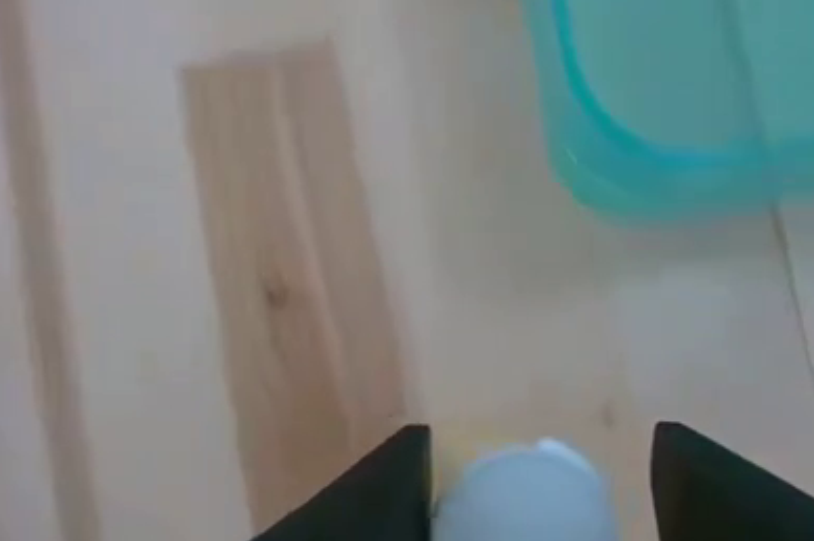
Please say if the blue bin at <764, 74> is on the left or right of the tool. Should be right.
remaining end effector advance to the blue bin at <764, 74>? The blue bin at <764, 74>: 8.9cm.
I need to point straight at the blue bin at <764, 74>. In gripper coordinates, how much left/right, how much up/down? You'd move 6.6cm right and 5.6cm up.
